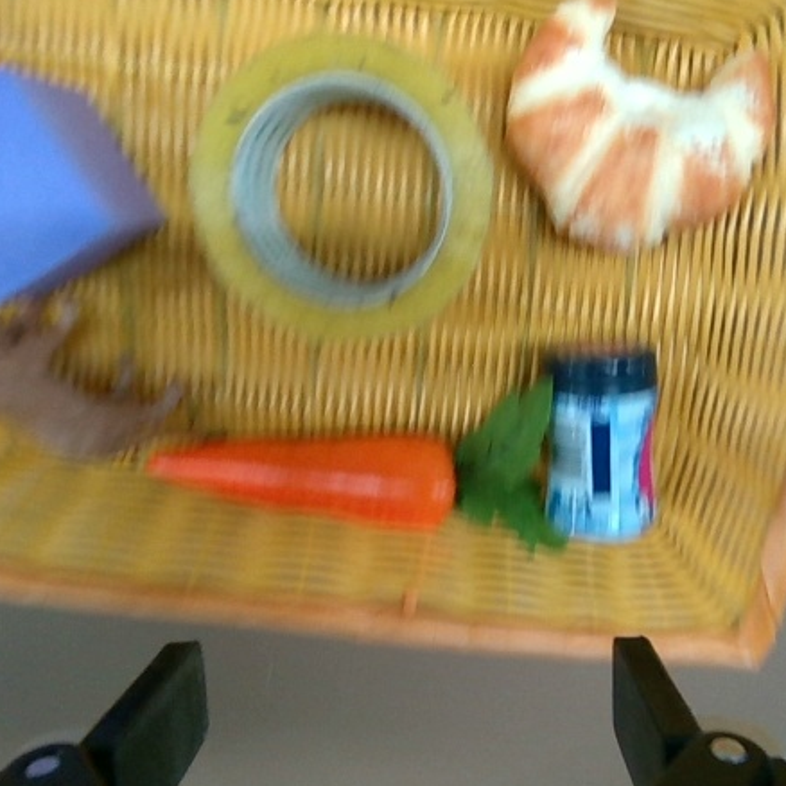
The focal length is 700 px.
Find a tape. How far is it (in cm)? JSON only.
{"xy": [302, 78], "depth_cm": 24.6}
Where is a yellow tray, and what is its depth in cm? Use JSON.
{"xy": [749, 302], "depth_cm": 29.0}
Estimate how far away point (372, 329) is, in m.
0.271
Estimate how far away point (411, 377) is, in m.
0.326
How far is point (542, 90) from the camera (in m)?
0.255
